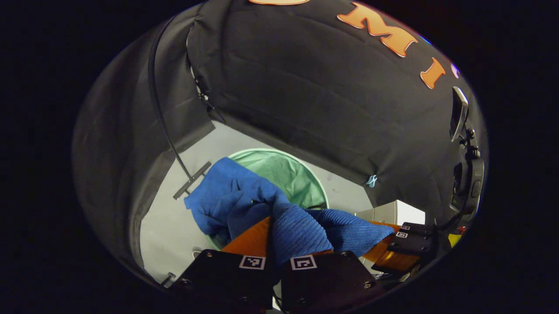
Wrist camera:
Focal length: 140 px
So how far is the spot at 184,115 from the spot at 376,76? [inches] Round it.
roughly 40 in

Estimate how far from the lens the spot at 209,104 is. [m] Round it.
Estimated at 0.78 m.

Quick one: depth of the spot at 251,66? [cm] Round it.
It's roughly 53 cm from the lens.

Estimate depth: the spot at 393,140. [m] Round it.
Looks like 0.65 m.

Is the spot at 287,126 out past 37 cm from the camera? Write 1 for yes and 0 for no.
1

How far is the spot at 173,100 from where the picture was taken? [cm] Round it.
About 53 cm.

